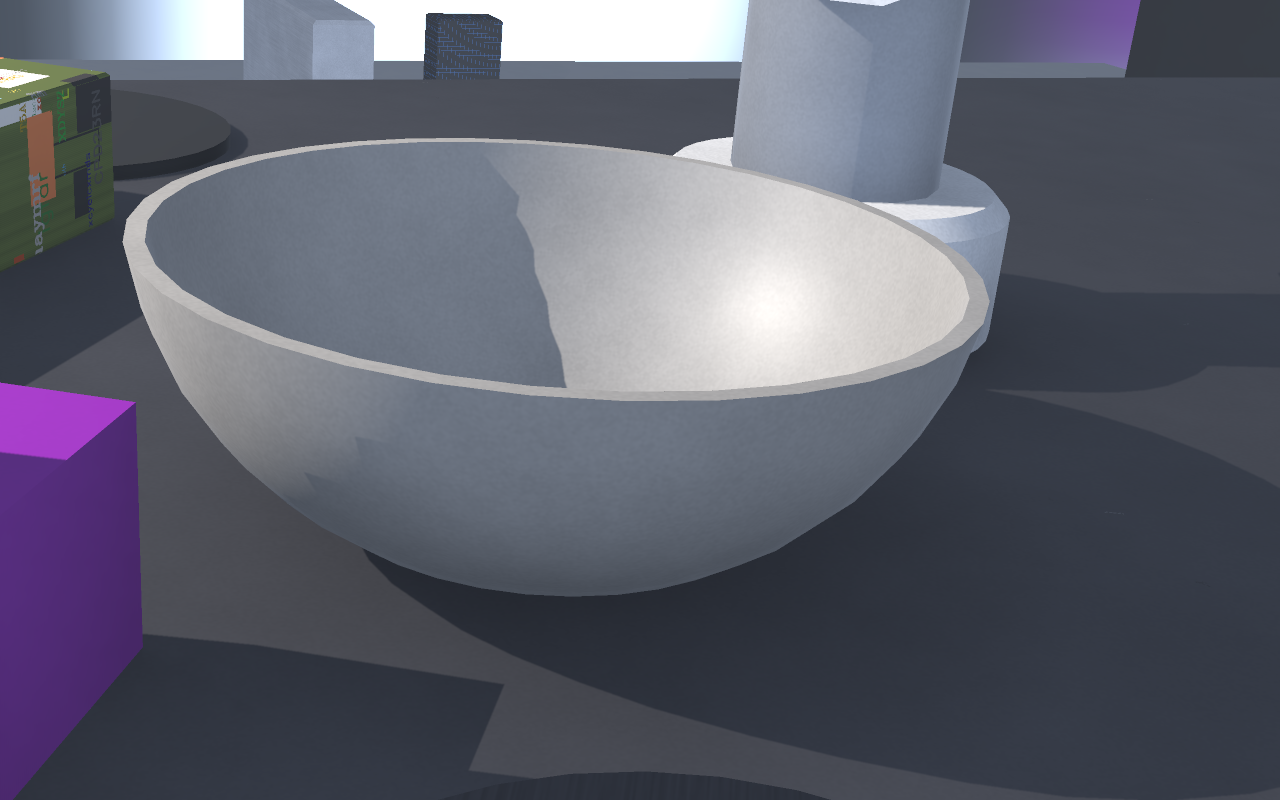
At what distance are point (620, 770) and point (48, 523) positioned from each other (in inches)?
2.95

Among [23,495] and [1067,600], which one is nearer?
[23,495]

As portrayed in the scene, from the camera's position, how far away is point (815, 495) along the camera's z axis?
21.2 centimetres

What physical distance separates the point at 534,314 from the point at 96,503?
0.400 feet

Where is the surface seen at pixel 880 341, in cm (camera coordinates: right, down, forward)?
(4.1, -1.0, 27.0)

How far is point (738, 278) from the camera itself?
29.8cm

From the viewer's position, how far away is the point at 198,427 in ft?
0.926

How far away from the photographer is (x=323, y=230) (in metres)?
0.286

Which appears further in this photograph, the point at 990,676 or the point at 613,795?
the point at 990,676

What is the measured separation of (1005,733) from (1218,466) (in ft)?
0.389

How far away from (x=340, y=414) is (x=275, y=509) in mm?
67

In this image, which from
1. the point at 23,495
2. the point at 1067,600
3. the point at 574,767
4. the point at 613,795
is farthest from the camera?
the point at 1067,600

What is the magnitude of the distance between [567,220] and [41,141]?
0.429 ft

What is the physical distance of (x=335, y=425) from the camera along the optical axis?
0.642ft

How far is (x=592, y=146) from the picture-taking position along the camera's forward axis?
307 millimetres

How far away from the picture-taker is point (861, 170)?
0.332m

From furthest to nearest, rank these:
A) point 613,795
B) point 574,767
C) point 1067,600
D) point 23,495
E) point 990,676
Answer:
1. point 1067,600
2. point 990,676
3. point 574,767
4. point 23,495
5. point 613,795

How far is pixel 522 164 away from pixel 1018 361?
12.5 centimetres

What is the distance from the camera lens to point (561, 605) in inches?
9.28

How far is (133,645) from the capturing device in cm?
21.1

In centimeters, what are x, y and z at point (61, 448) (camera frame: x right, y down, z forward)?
(-6.8, 0.6, 18.7)

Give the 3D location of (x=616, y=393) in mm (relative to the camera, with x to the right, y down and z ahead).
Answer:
(-3, -1, 189)
